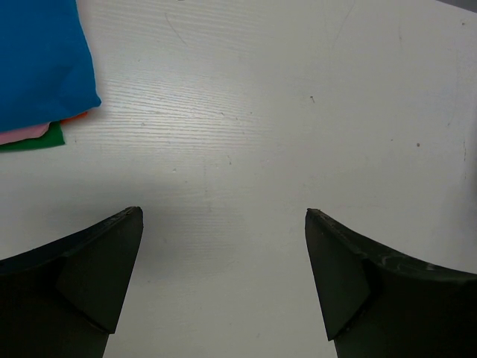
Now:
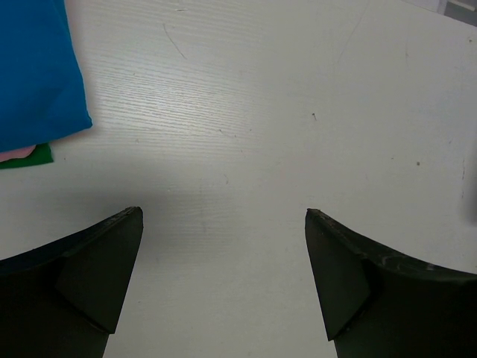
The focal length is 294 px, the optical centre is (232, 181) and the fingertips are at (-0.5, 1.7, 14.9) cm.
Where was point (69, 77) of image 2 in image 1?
[79, 55]
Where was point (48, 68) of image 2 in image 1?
[59, 46]
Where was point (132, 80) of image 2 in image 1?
[137, 66]
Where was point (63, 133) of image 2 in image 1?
[74, 111]
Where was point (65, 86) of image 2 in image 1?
[75, 64]
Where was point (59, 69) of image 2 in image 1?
[70, 48]
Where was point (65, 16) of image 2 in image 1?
[74, 1]
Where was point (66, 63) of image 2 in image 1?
[76, 42]
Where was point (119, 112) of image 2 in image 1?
[125, 97]
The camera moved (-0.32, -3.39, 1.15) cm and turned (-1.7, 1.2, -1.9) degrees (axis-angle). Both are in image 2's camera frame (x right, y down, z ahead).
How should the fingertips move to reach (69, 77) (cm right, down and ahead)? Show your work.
In image 1: (79, 55)
Lens distortion: small
Without the rotation = (79, 55) rotated by (1.7, -1.2, 1.9) degrees = (73, 38)
Parallax in y = 38 - 77 = -39 px
Pixels from centre = 38 - 181 = -143 px
Depth = (focal length × move down - pixels from centre × move ahead) / parallax = (294 × (-3.39) - (-143) × 1.15) / (-39) = (-996.66 - (-164.45)) / (-39) = -832.21 / (-39) = 21.3 cm
Right of the camera ≈ -12.0 cm
Down from the camera ≈ -7.7 cm
Offset = (right, down, depth) - fingertips = (-12.0, -7.7, 21.3) - (-0.5, 1.7, 14.9) = (-11.5, -9.4, 6.4) cm
Would the fingertips close on that exact spot? no
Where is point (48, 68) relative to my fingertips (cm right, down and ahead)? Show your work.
In image 1: (59, 46)
Lens distortion: small
Without the rotation = (59, 46) rotated by (1.7, -1.2, 1.9) degrees = (53, 28)
Parallax in y = 28 - 68 = -40 px
Pixels from centre = 28 - 181 = -153 px
Depth = (focal length × move down - pixels from centre × move ahead) / parallax = (294 × (-3.39) - (-153) × 1.15) / (-40) = (-996.66 - (-175.95)) / (-40) = -820.71 / (-40) = 20.5 cm
Right of the camera ≈ -13.1 cm
Down from the camera ≈ -8.0 cm
Offset = (right, down, depth) - fingertips = (-13.1, -8.0, 20.5) - (-0.5, 1.7, 14.9) = (-12.6, -9.7, 5.6) cm
Would the fingertips close on that exact spot? no
